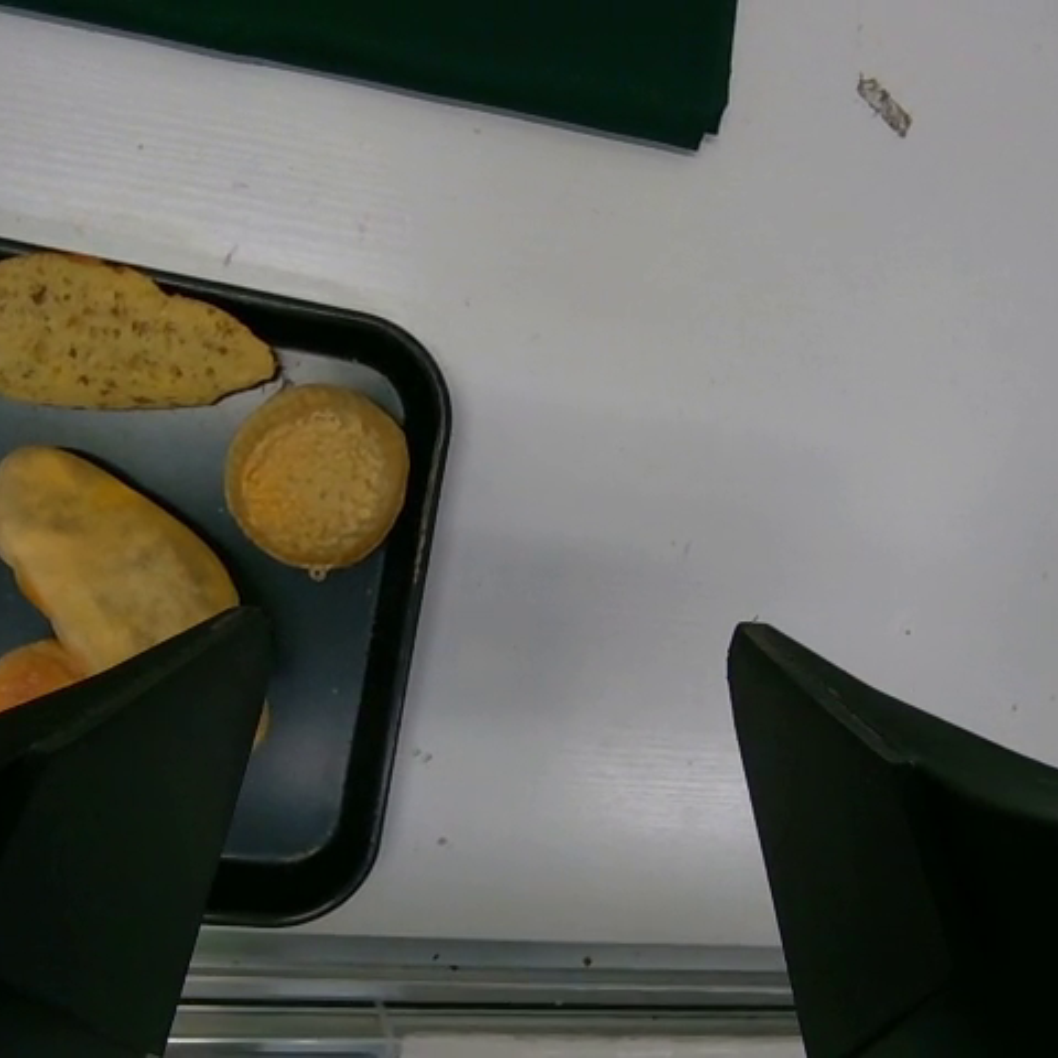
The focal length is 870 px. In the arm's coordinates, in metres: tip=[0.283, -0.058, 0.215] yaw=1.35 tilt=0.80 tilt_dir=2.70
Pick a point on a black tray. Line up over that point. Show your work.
Black tray: pixel (426, 444)
Spot straight below the gripper: (408, 531)
Error right in the picture ≈ 0.008 m
Error up in the picture ≈ 0.034 m
Picture right, in the arm's axes = (cos(yaw), sin(yaw)) = (cos(1.35), sin(1.35)) = (0.219, 0.976)
Picture up, in the arm's axes = (-sin(yaw), cos(yaw)) = (-0.976, 0.219)
Move = error right × picture right + error up × picture up = 0.008 × (0.219, 0.976) + 0.034 × (-0.976, 0.219) = (-0.031, 0.015) m
Target = tip + move = (0.283, -0.058) + (-0.031, 0.015) = (0.252, -0.043) m
Distance to move = √((-0.031)² + 0.015²) = 0.034 m
Lined up before moving (within 0.02 m)? 0.034 ≥ 0.02, so no
